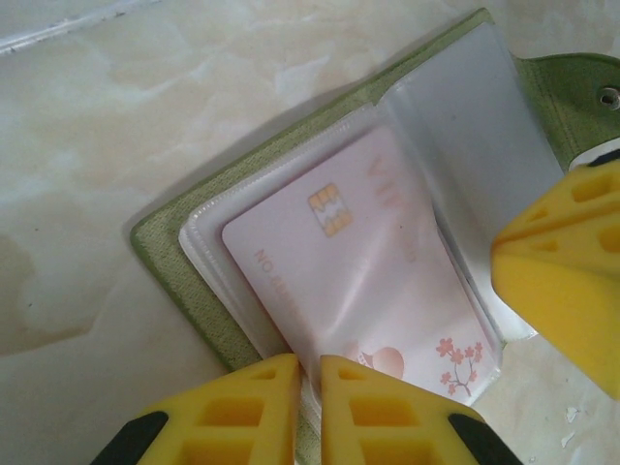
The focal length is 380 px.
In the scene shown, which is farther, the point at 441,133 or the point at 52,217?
the point at 441,133

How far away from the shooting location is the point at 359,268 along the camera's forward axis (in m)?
0.101

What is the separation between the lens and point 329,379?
77 mm

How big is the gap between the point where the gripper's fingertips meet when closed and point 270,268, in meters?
0.028

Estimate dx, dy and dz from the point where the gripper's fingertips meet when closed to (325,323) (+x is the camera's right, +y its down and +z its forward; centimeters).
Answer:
(0.5, -1.2, 0.2)

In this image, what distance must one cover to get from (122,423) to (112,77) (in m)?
0.074

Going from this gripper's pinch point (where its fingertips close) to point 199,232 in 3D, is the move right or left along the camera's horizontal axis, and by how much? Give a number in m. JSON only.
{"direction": "left", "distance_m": 0.025}

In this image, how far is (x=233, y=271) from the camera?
0.092 m

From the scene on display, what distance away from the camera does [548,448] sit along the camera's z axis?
14.9 centimetres

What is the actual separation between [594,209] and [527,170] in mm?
67

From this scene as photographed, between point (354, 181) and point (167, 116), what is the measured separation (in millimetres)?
50

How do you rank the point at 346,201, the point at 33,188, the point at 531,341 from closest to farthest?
1. the point at 33,188
2. the point at 346,201
3. the point at 531,341

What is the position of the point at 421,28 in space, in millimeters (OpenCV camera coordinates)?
(42, -73, 133)

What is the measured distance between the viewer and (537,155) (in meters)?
0.153

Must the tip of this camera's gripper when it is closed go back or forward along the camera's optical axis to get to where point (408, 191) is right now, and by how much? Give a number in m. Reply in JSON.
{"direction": "forward", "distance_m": 0.018}

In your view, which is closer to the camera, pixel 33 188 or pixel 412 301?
pixel 33 188

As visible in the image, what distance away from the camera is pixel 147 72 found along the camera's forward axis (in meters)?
0.087

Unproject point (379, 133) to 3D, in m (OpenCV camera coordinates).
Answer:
(0.022, -0.030, 0.110)

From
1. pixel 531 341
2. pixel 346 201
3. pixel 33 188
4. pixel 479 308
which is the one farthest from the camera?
pixel 531 341

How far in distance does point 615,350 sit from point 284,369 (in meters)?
0.068

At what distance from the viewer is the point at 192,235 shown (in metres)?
0.088

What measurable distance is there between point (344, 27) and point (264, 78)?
0.035 metres

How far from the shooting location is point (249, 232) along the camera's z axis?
9.2 cm

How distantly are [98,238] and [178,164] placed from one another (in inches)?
0.95

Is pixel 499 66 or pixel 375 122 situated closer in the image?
pixel 375 122

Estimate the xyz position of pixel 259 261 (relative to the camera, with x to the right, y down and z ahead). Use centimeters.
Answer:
(-1.1, 0.6, 9.2)

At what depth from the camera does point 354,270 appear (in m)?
0.100
